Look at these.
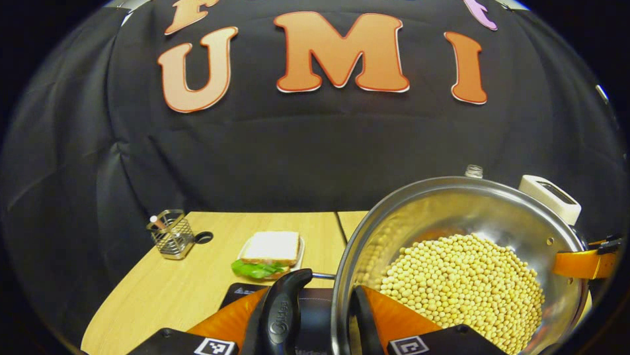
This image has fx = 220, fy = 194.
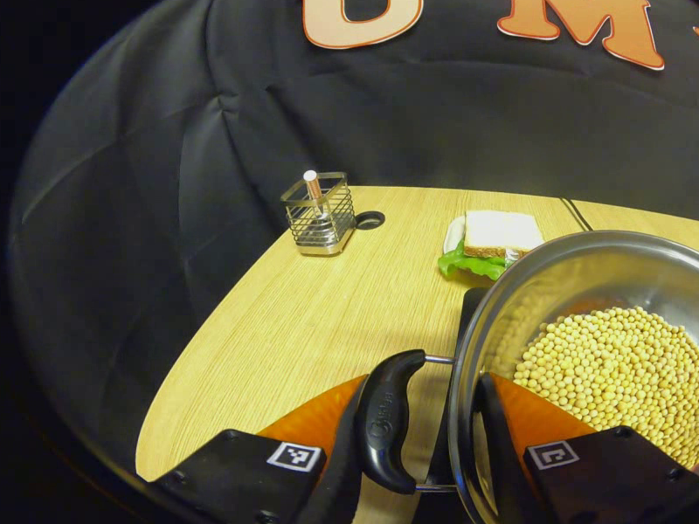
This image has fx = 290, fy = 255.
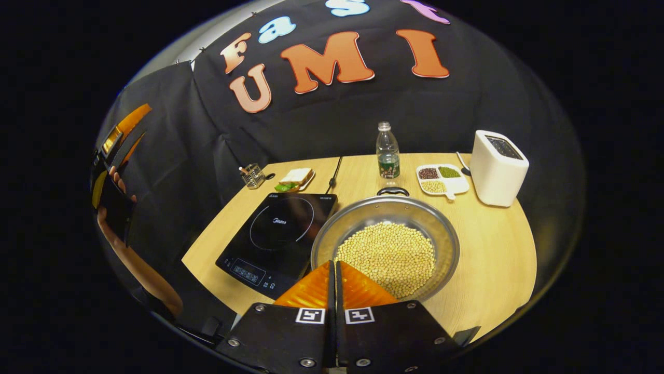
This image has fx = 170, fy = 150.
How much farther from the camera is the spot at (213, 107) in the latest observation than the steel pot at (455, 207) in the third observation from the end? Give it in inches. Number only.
16.7
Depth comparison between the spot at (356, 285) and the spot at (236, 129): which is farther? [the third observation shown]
spot at (236, 129)
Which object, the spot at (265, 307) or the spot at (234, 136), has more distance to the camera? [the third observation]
spot at (234, 136)
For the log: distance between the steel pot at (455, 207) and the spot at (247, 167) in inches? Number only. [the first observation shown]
21.2
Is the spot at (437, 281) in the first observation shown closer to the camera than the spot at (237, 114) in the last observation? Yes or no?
yes
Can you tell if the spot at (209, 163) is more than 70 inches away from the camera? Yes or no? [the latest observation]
no
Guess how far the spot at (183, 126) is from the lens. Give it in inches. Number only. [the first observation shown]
21.1
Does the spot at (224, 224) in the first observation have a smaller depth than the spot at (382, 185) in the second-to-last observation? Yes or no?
yes
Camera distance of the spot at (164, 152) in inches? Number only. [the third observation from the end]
23.0
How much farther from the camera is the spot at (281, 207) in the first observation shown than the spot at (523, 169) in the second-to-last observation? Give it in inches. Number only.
8.6
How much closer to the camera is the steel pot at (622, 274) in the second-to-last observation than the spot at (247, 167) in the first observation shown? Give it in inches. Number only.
17.7
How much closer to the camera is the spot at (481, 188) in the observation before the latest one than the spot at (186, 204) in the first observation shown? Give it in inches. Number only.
7.1
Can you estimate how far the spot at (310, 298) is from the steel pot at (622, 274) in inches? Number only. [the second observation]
16.1
